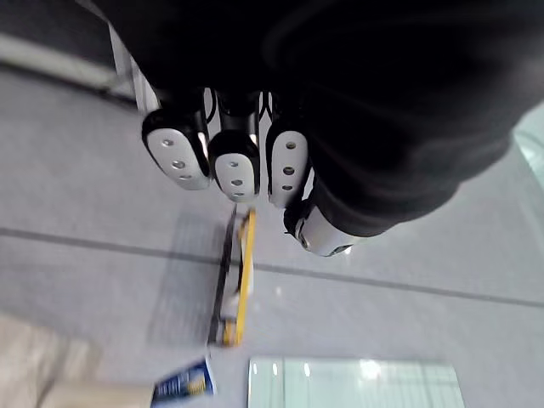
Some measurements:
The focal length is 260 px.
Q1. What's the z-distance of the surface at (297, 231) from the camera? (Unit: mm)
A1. 128

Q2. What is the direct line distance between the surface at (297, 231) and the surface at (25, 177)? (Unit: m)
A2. 0.690

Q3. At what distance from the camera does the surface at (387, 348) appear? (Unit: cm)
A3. 63.6

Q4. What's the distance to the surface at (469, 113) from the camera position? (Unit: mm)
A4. 45

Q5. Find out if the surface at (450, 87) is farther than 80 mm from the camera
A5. No.

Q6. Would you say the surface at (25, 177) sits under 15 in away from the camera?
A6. No.

